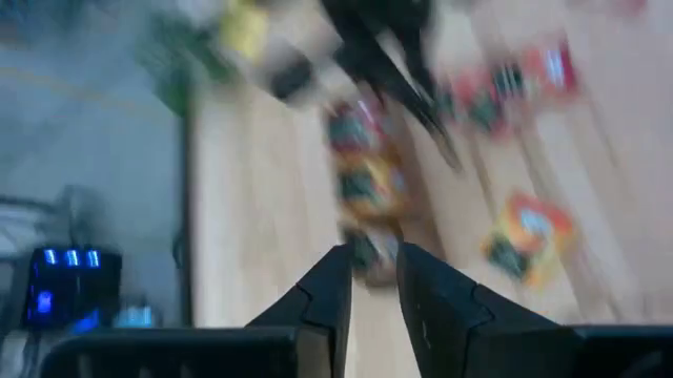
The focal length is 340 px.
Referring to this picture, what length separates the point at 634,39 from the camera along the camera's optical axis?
313mm

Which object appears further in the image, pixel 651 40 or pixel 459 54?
pixel 459 54

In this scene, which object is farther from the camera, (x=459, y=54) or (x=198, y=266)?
(x=198, y=266)

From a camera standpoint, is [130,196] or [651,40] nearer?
[651,40]

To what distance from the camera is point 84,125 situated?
2.570 metres

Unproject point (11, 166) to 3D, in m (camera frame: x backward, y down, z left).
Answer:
(-2.606, -0.202, 2.535)

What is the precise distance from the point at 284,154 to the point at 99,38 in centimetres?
314.7

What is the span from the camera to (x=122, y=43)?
8.377ft

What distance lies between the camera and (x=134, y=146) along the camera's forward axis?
2.235 meters

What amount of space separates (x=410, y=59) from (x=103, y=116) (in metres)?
2.912

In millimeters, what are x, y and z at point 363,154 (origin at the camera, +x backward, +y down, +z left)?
(-390, -43, -27)

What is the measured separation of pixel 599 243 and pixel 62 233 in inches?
114.16

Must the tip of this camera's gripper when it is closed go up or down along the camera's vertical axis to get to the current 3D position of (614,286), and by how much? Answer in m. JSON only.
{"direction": "down", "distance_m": 0.061}

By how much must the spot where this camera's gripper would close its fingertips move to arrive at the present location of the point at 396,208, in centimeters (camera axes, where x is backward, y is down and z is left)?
(-25.8, -0.2, -5.2)

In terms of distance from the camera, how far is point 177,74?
592 mm

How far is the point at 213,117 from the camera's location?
628 millimetres

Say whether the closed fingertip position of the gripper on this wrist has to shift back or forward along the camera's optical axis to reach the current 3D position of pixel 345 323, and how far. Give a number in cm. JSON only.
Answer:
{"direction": "back", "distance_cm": 2.4}

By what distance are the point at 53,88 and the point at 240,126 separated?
320.3cm

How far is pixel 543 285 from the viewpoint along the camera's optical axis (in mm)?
313

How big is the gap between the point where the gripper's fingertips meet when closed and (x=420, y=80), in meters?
0.153

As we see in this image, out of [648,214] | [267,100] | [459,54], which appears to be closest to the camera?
[648,214]

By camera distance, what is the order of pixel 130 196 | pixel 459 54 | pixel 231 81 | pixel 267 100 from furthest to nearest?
pixel 130 196, pixel 231 81, pixel 267 100, pixel 459 54

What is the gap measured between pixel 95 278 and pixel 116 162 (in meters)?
0.783

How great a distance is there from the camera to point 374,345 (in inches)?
15.23

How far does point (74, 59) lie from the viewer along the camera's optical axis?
2824mm

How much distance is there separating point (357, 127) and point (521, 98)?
0.177 m

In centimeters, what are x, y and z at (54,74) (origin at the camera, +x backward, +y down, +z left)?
(-285.7, -100.6, 241.8)
